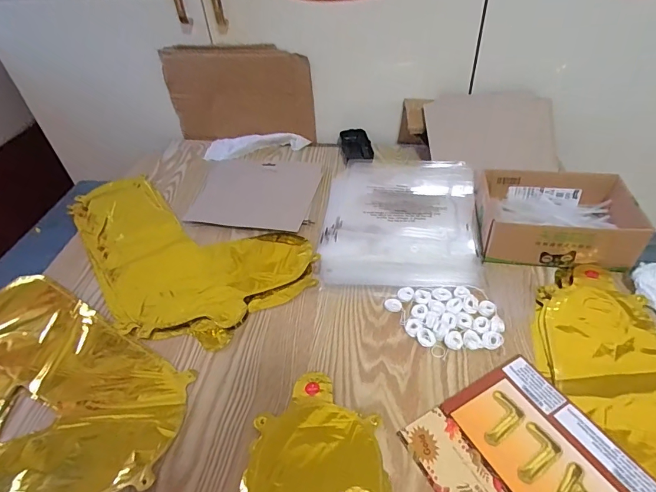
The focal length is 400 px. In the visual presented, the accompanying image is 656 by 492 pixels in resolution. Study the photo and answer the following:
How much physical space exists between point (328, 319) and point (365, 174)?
12.23 inches

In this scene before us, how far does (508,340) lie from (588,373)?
8.0 cm

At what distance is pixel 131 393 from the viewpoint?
0.42m

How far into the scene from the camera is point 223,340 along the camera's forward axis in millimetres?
469

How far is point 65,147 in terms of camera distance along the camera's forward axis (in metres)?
1.05

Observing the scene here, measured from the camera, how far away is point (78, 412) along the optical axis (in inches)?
15.96

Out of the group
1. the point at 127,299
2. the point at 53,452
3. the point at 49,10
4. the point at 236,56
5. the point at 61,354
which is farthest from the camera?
the point at 49,10

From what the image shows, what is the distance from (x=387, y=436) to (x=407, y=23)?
2.134 feet

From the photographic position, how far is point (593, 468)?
342mm

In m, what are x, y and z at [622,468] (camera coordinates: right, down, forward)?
(0.254, 0.192, 0.339)

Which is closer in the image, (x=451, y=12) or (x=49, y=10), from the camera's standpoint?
(x=451, y=12)

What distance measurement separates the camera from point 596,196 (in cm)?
56.6

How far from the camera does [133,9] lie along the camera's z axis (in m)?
1.28

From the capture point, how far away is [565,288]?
48.7 cm

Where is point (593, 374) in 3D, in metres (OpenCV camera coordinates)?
(0.272, 0.132, 0.404)

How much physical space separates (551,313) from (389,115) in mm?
487

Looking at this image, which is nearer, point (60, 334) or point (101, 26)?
point (60, 334)

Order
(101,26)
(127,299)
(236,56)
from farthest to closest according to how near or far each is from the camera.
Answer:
(101,26), (236,56), (127,299)

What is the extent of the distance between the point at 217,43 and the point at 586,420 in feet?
2.56

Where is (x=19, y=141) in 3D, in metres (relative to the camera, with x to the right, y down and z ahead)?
(-0.743, -0.252, 0.961)

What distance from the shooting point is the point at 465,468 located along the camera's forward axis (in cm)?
35.1

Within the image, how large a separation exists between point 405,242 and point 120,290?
39.9 cm

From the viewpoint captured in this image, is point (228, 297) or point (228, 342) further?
point (228, 297)
